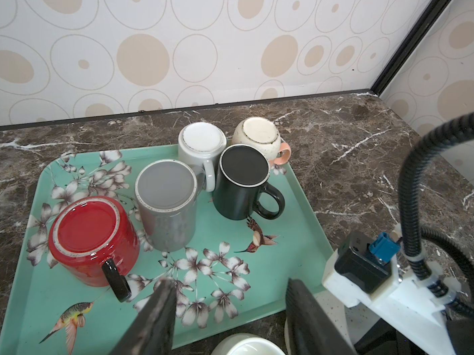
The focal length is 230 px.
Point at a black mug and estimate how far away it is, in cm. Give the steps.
Location: (243, 165)
Edges: (247, 145), (249, 215)
Span in pixels = √((249 - 247)² + (215 - 145)²) = 70 px
True span ≈ 11.1 cm
Depth = focal length × true span / span in pixels = 230 × 11.1 / 70 = 36.5 cm
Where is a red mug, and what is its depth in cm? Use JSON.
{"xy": [94, 243], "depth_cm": 25.4}
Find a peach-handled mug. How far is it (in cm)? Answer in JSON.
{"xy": [257, 133], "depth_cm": 39.1}
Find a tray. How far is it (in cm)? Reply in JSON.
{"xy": [47, 289], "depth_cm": 29.2}
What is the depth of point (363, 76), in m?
0.742
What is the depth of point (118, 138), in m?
0.462
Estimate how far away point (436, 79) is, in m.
0.649
